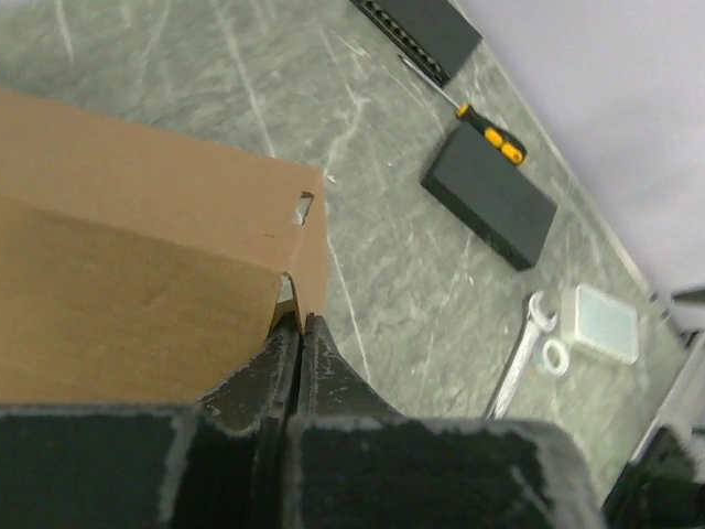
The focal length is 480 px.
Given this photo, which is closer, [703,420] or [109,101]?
[109,101]

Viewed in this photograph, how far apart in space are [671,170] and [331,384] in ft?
2.31

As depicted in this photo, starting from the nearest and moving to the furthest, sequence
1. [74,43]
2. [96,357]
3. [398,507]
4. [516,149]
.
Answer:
[398,507], [96,357], [74,43], [516,149]

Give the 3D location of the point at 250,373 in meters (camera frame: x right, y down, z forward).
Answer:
(-0.020, 0.022, 0.094)

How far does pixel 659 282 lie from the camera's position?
27.63 inches

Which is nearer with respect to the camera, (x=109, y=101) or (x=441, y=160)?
(x=109, y=101)

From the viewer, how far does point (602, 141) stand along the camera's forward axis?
0.68 m

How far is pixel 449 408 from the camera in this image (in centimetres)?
46.5

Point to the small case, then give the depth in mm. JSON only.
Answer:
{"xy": [605, 323], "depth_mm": 577}

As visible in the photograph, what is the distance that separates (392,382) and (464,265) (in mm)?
161

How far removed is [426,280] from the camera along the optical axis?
0.50m

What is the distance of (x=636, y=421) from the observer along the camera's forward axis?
0.59m

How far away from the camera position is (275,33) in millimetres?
496

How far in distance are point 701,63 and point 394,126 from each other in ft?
1.18

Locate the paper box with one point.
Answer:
(80, 252)

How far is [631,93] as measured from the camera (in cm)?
62.2

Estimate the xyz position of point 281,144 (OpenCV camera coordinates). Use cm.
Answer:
(-6.9, -11.6, 45.9)

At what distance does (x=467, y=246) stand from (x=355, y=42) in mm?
266

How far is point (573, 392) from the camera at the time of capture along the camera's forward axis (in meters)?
0.55
